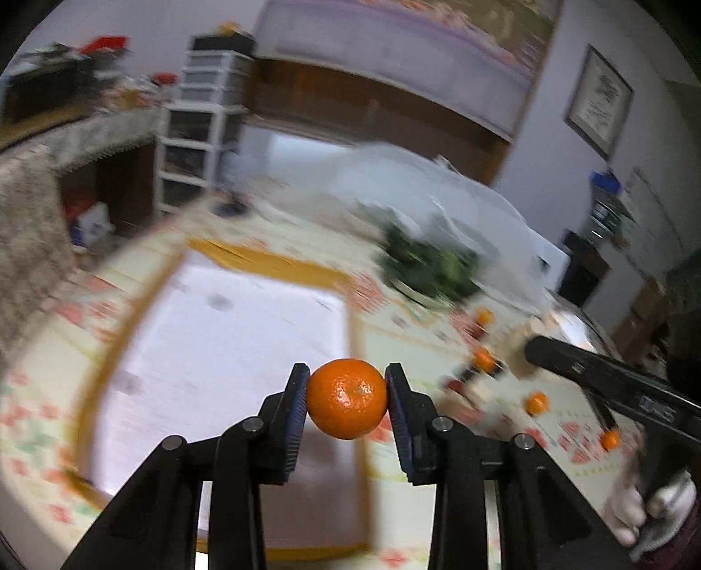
does the small orange mandarin located at (348, 398) sit further than 5.7 cm away from the lens
Yes or no? Answer: Yes.
does the spot at pixel (421, 138) sit further than 290 cm away from the lens
Yes or no? Answer: No.
does the spot at pixel (394, 97) sit further than 80 cm away from the lens
Yes or no? Answer: Yes.
does the spot at pixel (540, 206) sit further than 330 cm away from the lens
Yes or no? Answer: No.
does the spot at pixel (413, 252) sit further than 30 cm away from the lens
Yes or no? Answer: Yes.
does the spot at pixel (355, 422) sit further than 20 cm away from the lens
Yes or no? Answer: No.
What distance separates the spot at pixel (363, 176) from the camera? Reply in plain English. Answer: Looks like 57.3 cm.
Give the depth of the spot at pixel (474, 379) relative to the camera. Reply in plain English. Answer: Somewhere near 32.2 cm.
